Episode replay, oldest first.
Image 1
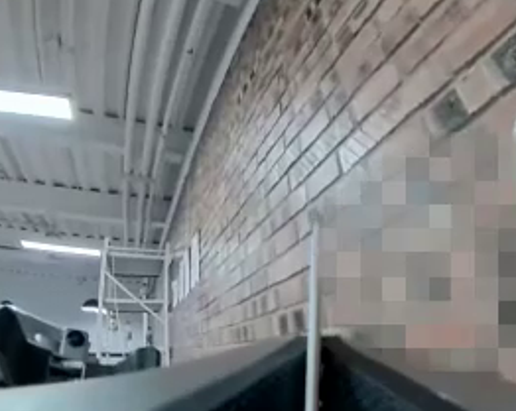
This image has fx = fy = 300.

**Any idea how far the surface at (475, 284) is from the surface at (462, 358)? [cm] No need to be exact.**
8 cm.

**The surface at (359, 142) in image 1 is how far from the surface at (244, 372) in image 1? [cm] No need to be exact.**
45 cm.

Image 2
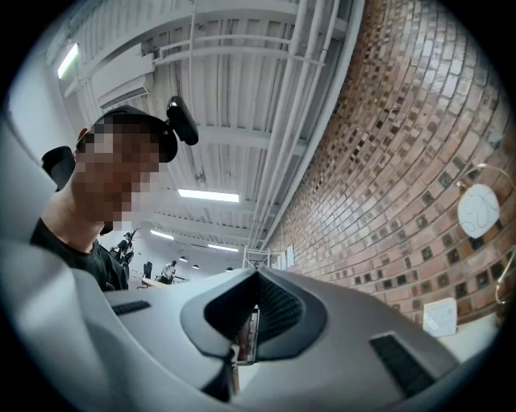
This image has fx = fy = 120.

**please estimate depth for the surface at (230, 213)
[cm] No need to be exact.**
362 cm.

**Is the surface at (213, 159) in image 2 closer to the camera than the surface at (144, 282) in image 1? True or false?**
True.

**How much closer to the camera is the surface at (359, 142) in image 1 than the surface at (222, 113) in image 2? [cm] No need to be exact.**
109 cm.

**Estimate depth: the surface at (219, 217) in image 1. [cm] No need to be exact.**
132 cm.

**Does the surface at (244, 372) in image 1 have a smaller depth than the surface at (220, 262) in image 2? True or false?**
True.

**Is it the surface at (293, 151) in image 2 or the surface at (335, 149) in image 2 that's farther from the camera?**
The surface at (293, 151) in image 2.

